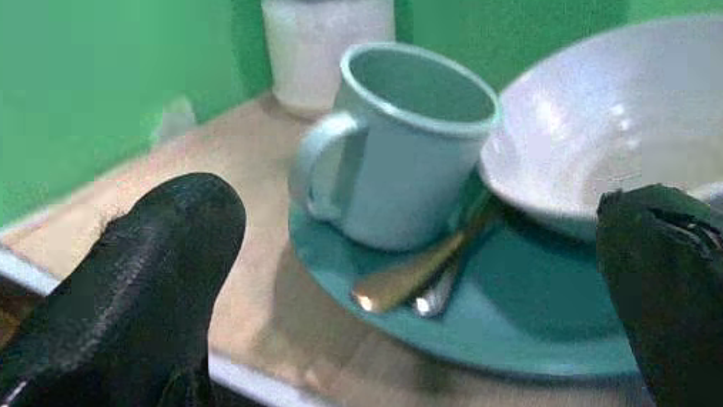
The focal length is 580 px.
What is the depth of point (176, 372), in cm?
7.3
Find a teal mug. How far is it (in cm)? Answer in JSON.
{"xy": [404, 133], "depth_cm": 23.2}
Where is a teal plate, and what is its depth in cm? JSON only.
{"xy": [531, 314], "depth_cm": 23.7}
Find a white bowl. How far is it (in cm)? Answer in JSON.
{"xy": [702, 104], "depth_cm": 27.7}
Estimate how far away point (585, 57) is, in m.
0.32
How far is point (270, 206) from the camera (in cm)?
33.2
